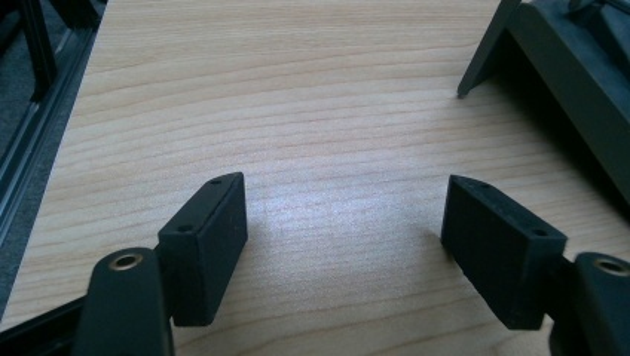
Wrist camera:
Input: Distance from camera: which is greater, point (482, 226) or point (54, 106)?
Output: point (54, 106)
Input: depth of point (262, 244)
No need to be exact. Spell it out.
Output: one hundred ten millimetres
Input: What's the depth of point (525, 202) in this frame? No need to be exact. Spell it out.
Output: one hundred nineteen millimetres
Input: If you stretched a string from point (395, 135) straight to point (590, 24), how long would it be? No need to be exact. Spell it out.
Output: sixty-nine millimetres
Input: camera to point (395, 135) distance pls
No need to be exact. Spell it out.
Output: one hundred thirty-two millimetres
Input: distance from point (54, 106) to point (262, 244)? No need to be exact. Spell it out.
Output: one thousand one hundred seventy-four millimetres
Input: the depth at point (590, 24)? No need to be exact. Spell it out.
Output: one hundred millimetres
